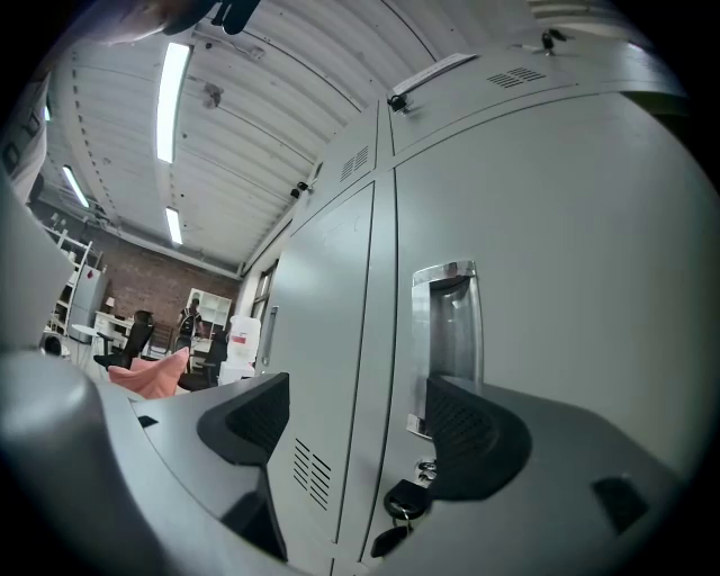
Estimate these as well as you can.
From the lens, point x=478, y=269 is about 3.3 in away.
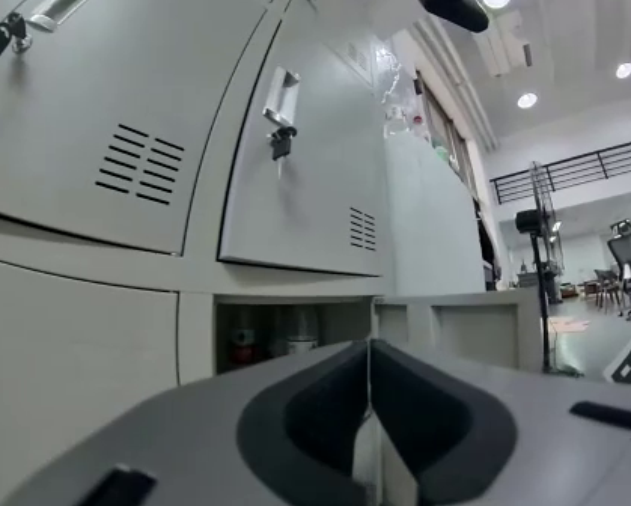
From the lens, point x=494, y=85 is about 138.0 in away.
